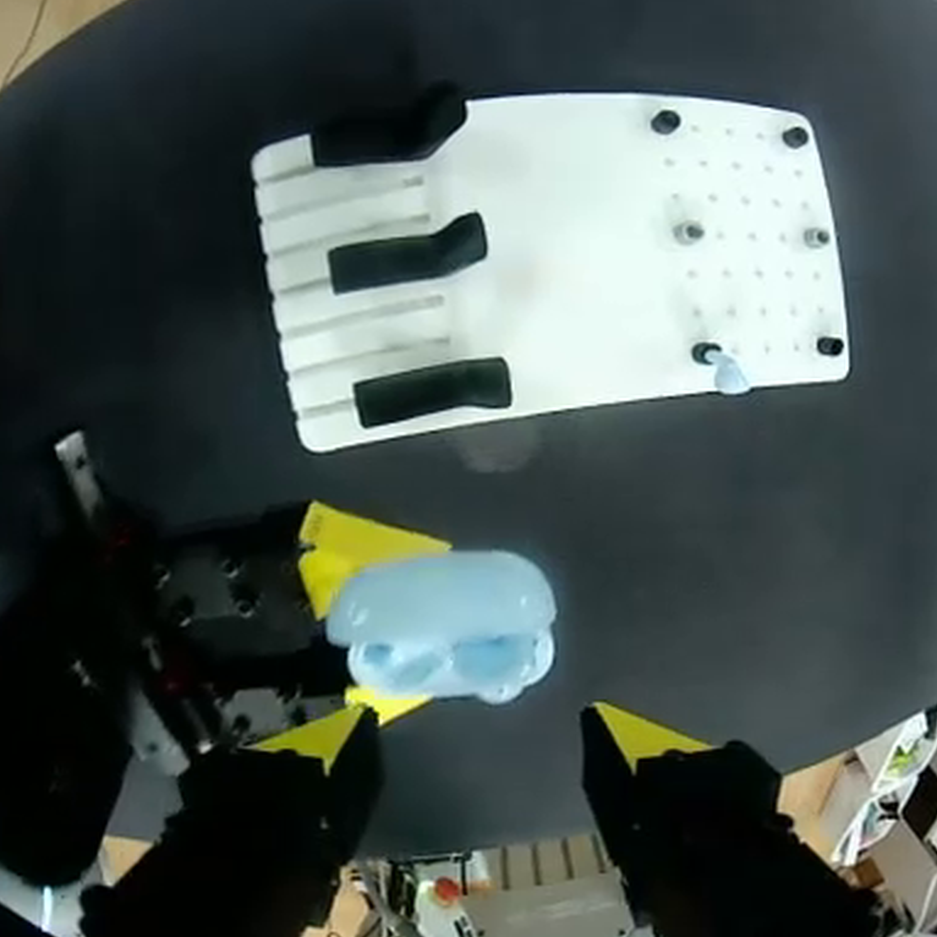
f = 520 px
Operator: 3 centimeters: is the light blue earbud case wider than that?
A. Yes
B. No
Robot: A
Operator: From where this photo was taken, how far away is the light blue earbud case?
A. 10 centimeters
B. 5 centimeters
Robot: A
